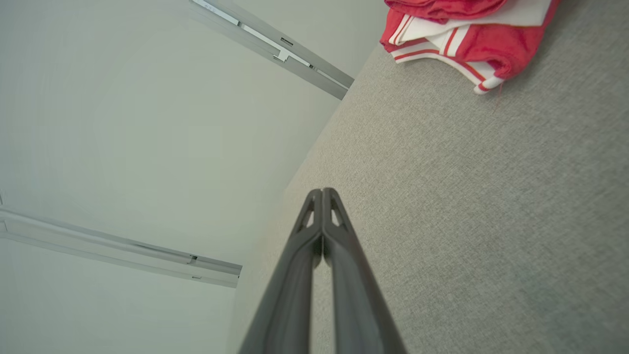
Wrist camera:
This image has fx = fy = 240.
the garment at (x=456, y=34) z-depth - 7.2 inches.
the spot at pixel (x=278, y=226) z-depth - 19.6 inches.
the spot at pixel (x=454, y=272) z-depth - 6.3 inches.
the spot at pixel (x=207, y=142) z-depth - 32.0 inches.
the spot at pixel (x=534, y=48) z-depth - 5.7 inches.
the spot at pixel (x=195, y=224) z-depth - 40.7 inches.
